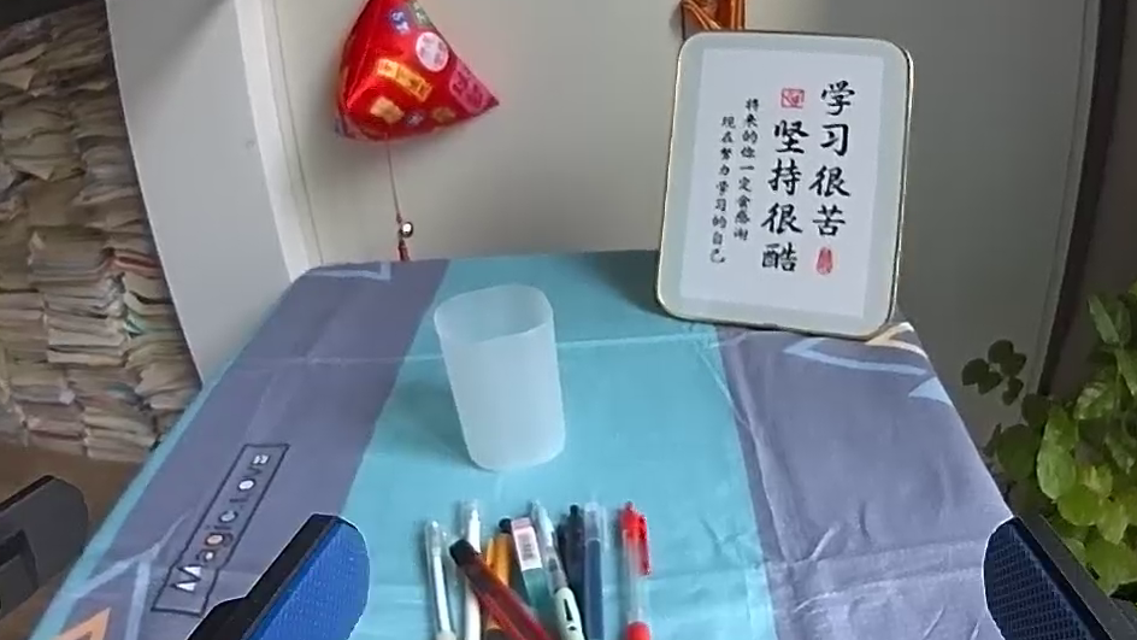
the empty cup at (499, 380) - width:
7 cm
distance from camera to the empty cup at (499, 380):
42 cm
